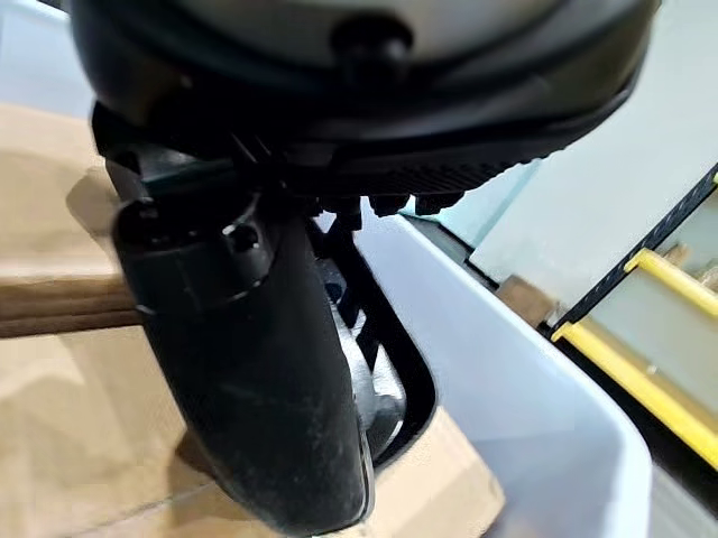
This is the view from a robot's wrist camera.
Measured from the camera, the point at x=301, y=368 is 6.9 centimeters away.
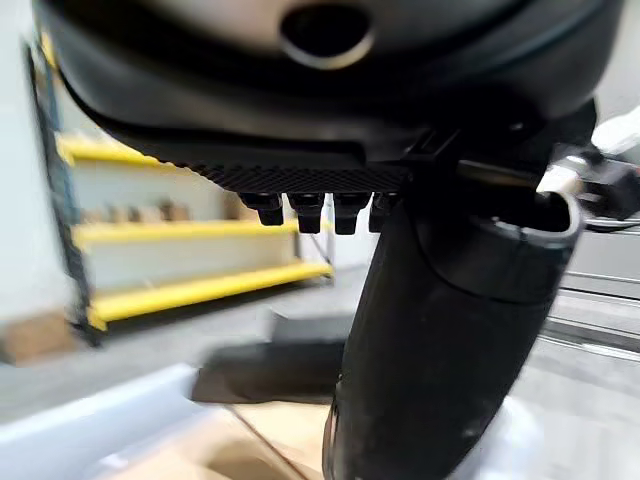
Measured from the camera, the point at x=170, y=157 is 6.4 centimeters away.
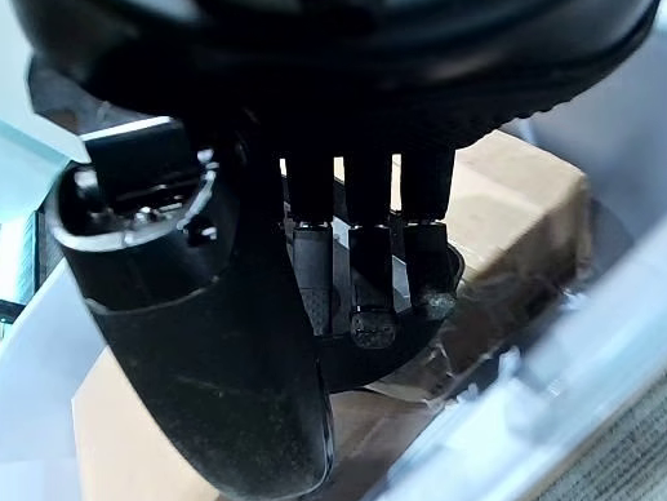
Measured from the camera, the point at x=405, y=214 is 12.9 centimeters away.
